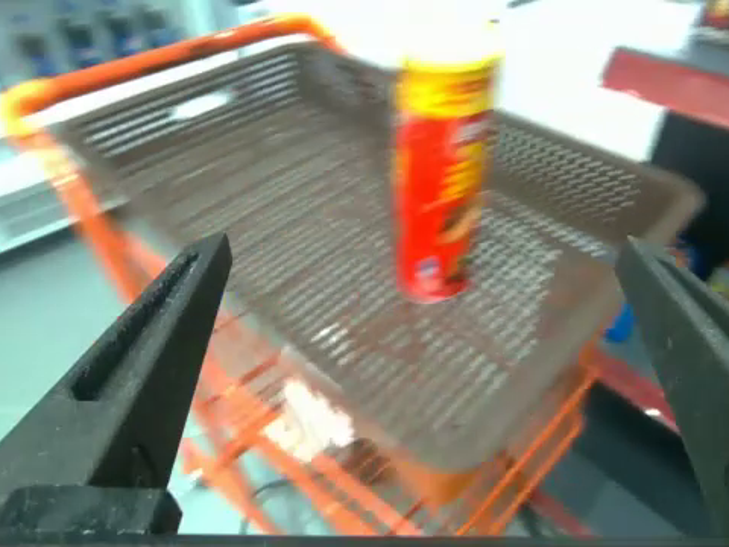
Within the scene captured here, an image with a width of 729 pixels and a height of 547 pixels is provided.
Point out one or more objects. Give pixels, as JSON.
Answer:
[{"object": "cart basket", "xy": [278, 228]}]

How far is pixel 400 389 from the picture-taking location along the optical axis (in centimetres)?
36.2

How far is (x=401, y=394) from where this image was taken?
1.181 ft

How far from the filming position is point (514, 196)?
0.488 metres

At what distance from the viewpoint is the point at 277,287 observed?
433mm

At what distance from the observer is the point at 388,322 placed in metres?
0.406

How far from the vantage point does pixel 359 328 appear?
403 millimetres

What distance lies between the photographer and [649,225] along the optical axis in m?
0.421

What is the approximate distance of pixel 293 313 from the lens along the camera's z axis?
415mm
